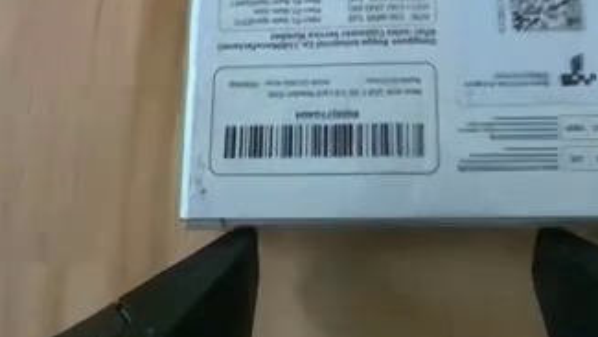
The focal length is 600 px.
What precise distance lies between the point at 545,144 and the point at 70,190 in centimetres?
9.5

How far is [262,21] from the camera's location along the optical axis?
0.347ft

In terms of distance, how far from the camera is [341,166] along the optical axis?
0.10 meters

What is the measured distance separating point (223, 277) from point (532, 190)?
0.165ft

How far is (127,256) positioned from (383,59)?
0.217ft

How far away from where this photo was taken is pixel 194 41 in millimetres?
107

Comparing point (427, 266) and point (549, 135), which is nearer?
point (549, 135)

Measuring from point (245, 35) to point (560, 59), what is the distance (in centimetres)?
5.4

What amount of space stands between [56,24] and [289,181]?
0.07m

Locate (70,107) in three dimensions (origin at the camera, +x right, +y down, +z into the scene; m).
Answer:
(-0.049, -0.013, 0.133)

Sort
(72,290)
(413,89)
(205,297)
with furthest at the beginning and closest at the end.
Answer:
(72,290) → (413,89) → (205,297)

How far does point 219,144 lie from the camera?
0.10 meters

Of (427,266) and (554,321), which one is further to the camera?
(427,266)

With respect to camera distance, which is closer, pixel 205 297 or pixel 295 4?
pixel 205 297

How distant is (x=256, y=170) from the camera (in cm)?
10.2

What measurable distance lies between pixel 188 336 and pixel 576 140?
0.219 ft

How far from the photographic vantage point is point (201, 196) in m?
0.10

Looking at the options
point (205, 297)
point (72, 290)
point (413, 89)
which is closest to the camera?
point (205, 297)

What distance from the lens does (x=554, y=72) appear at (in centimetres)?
9.6

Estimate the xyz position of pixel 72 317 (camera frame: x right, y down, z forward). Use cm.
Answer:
(-4.5, 3.0, 12.5)

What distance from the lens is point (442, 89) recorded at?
0.322 ft

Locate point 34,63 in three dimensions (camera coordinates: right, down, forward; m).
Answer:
(-0.058, -0.023, 0.136)

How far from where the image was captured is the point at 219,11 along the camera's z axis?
107 millimetres
